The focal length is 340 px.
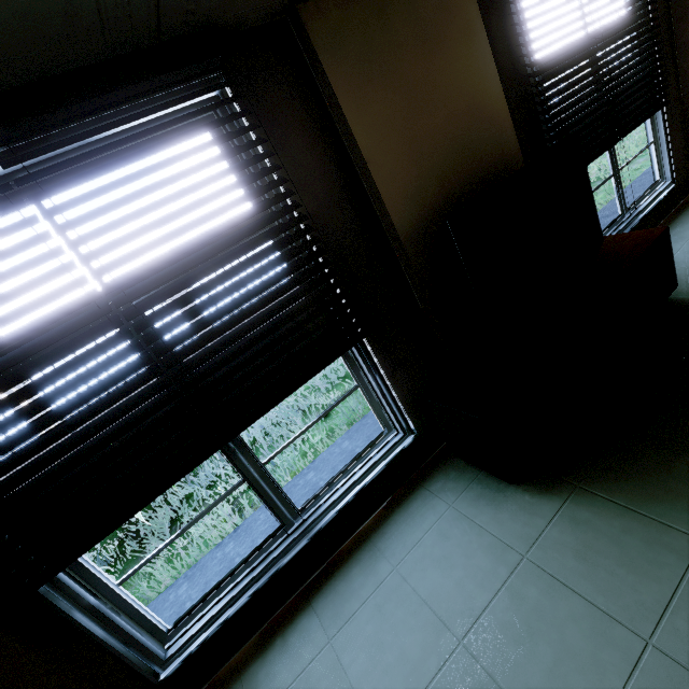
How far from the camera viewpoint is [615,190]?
11.4ft

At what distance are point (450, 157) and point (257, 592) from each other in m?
2.97

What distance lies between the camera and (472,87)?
229 centimetres

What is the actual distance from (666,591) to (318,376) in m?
4.86

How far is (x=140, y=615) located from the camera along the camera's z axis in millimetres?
1786

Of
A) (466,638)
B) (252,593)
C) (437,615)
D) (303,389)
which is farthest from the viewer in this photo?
(303,389)

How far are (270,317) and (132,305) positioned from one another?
0.64m

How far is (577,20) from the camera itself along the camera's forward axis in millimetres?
2779

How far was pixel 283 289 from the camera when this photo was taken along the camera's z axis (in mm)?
1888

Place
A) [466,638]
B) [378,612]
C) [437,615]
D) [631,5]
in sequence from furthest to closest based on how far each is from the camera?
[631,5], [378,612], [437,615], [466,638]

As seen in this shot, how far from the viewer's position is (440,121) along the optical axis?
2203 mm

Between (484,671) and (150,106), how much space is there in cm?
284

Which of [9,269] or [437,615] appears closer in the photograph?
[9,269]

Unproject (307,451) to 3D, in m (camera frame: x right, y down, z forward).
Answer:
(-0.43, 1.25, 4.01)

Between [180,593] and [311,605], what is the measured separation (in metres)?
1.85

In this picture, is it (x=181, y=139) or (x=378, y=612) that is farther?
(x=378, y=612)

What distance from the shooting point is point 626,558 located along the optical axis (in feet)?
5.01

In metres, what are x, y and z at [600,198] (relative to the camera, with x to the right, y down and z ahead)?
(4.93, -2.81, 6.64)

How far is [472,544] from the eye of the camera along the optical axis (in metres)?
1.90

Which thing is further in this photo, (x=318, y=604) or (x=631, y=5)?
(x=631, y=5)

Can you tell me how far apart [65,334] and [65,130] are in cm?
84

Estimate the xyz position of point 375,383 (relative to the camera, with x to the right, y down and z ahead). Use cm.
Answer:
(20, 26, 225)

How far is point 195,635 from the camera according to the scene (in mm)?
1869
